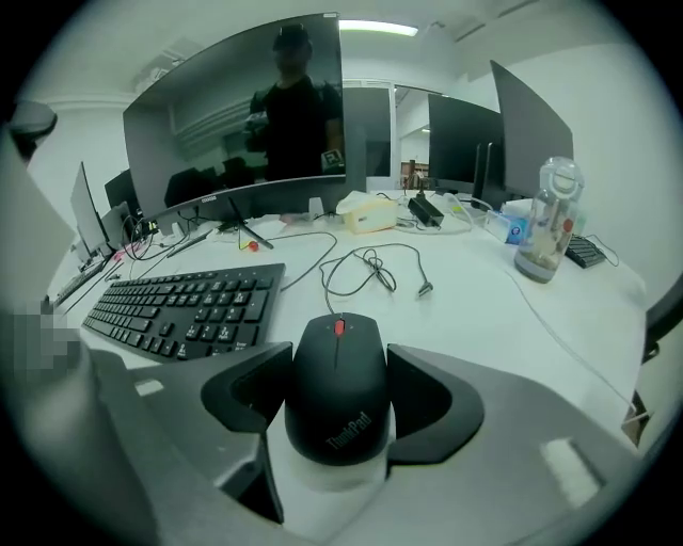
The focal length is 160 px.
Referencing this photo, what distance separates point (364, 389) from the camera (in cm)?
8.0

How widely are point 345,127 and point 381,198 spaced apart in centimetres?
15.5

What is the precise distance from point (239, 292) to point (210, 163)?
0.315 m

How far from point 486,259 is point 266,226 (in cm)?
47.5

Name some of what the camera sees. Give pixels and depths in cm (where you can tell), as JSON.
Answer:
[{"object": "loose coiled cable", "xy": [368, 262]}, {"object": "black computer mouse", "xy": [339, 385], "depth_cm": 8.0}]

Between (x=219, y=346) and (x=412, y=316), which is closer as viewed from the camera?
(x=219, y=346)

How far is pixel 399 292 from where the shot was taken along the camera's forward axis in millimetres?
185

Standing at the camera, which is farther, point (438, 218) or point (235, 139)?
point (438, 218)

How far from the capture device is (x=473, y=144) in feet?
1.537

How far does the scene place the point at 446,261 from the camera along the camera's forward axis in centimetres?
23.2

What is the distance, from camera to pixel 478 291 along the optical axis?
0.174 m

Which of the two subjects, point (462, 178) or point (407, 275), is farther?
point (462, 178)

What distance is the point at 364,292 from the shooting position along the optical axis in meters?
0.188

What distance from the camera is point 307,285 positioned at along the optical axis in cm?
20.3

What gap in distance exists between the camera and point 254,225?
0.381m

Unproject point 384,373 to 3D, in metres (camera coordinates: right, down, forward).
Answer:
(0.028, 0.071, 0.095)

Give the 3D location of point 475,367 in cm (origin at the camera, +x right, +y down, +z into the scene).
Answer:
(6.6, 4.9, 5.8)

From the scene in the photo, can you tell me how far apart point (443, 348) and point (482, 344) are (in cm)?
4.4
